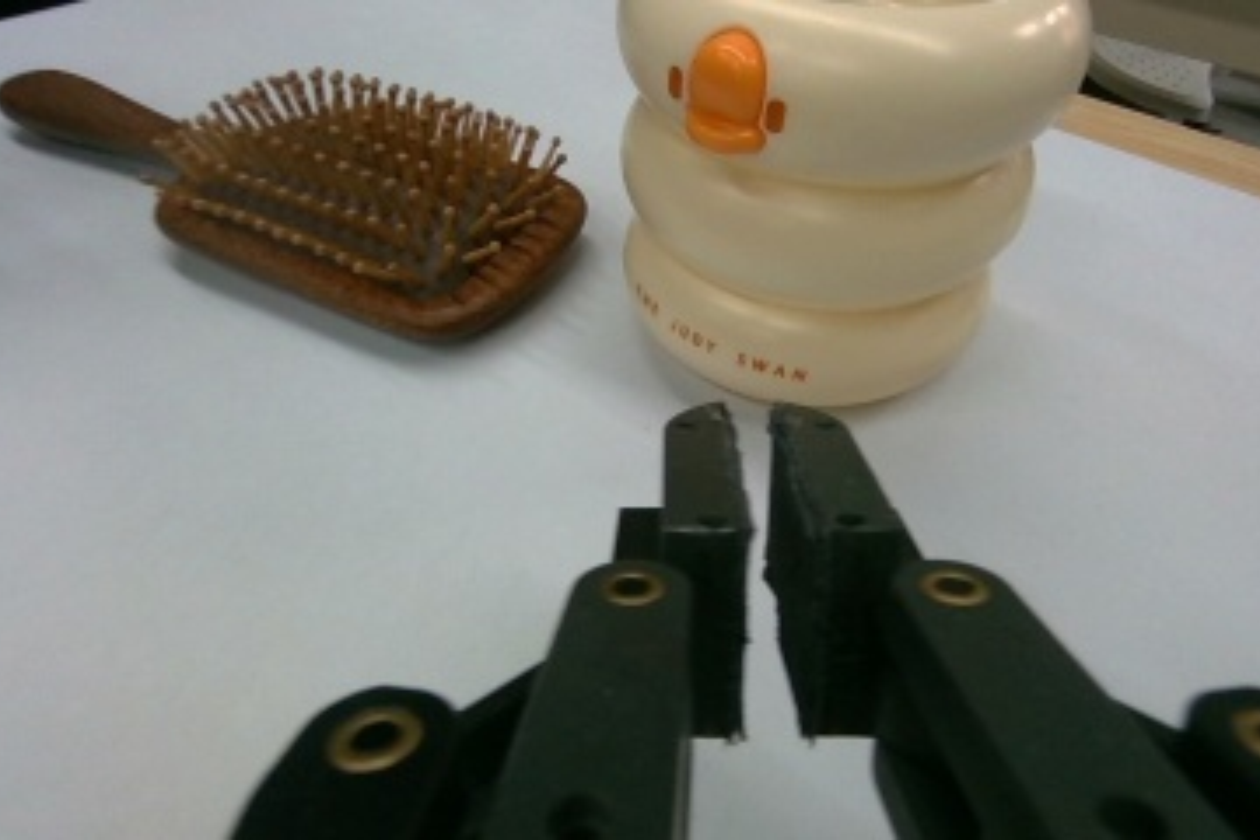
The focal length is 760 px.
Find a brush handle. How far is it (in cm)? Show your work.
Location: (54, 103)
Edge pixels: (77, 141), (94, 84)
Apparent span = sqrt((94 - 77)^2 + (141 - 84)^2) = 59 px
Real span: about 2.3 cm
Distance from the camera = focal length * real span / apparent span = 760 * 2.3 / 59 = 29.6 cm
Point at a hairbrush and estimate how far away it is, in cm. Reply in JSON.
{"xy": [372, 194], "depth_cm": 21.8}
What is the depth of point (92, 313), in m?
0.221
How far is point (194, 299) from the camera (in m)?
0.227
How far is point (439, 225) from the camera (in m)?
0.214
